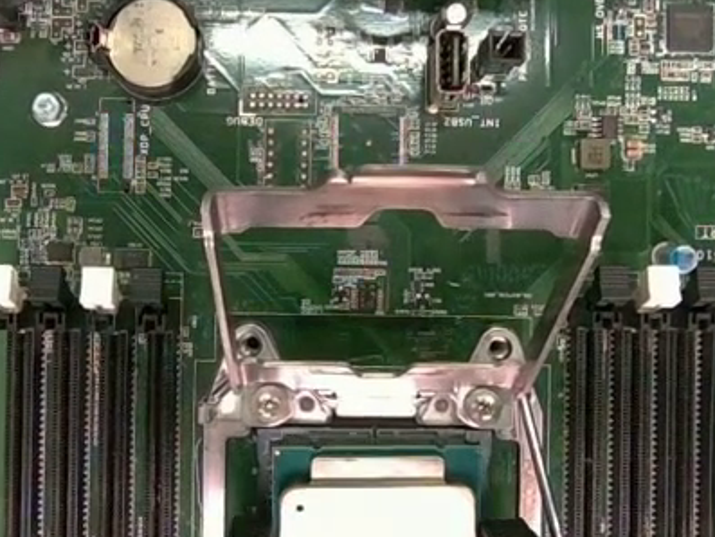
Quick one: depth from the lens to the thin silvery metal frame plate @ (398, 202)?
Roughly 16.0 cm from the viewpoint.
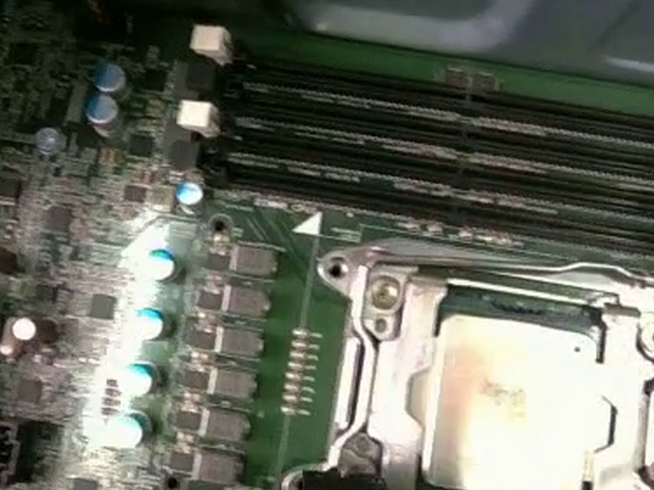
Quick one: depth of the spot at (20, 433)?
Roughly 16.4 cm from the viewpoint.
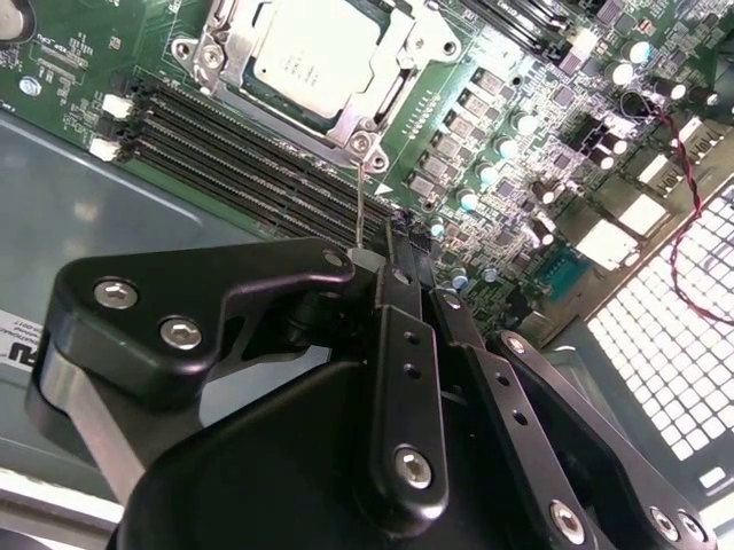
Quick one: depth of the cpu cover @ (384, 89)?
Roughly 18.8 cm from the viewpoint.
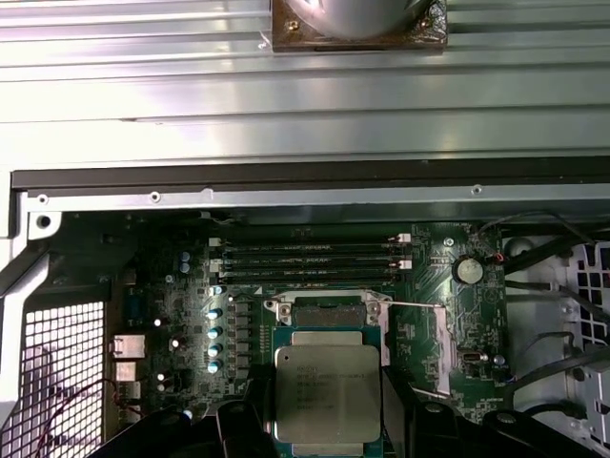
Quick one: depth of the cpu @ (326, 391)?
Roughly 15.2 cm from the viewpoint.
